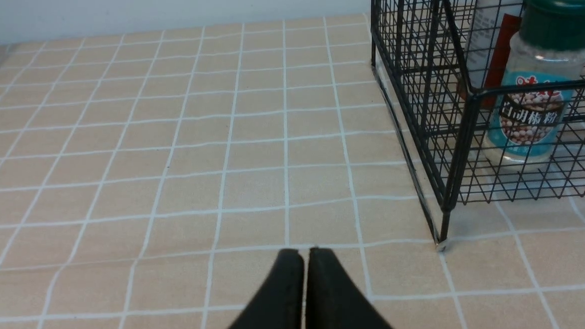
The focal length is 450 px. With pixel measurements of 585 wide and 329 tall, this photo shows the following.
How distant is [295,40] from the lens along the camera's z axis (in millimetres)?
513

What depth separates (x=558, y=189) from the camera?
31.3 cm

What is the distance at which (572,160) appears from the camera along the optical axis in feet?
1.037

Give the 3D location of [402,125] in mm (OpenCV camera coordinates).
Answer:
(92, -32, 377)

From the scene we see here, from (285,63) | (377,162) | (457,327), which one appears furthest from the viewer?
(285,63)

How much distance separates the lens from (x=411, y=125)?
0.333m

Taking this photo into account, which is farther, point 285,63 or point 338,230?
point 285,63

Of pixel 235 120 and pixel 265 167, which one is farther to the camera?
pixel 235 120

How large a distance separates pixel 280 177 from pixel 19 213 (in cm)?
19.5

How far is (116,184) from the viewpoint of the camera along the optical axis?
13.86 inches

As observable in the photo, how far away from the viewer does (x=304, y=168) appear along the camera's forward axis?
0.349 metres

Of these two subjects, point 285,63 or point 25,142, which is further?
point 285,63

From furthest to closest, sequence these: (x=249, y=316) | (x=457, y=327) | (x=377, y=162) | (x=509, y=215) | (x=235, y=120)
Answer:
(x=235, y=120), (x=377, y=162), (x=509, y=215), (x=457, y=327), (x=249, y=316)

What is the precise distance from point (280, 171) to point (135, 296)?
136 mm

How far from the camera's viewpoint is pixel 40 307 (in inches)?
10.73

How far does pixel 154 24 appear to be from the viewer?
1.852ft

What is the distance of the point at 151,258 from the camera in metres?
0.295

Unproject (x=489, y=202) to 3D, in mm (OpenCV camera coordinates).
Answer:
(134, 26, 307)

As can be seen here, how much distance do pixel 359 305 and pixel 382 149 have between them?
0.281 metres

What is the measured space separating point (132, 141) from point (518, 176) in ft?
1.012

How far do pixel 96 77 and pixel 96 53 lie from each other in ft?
0.191

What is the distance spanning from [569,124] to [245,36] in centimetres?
34.3

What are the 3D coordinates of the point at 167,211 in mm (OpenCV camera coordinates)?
(-90, 34, 326)
